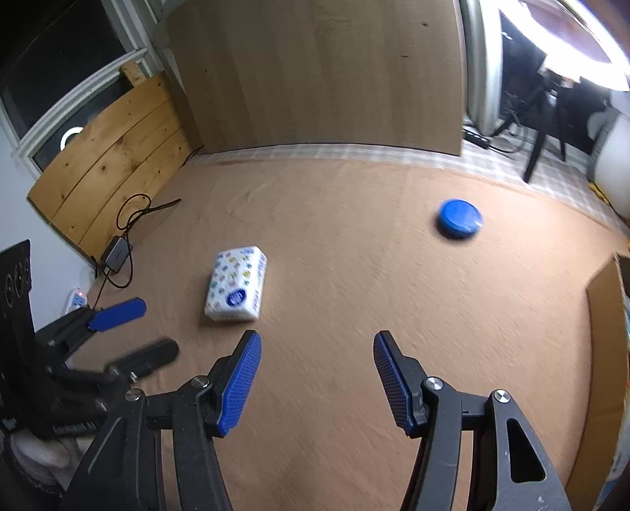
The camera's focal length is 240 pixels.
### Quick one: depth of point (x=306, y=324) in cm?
22.1 cm

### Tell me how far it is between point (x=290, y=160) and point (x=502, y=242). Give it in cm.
33.9 cm

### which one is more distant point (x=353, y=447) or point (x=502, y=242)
point (x=502, y=242)

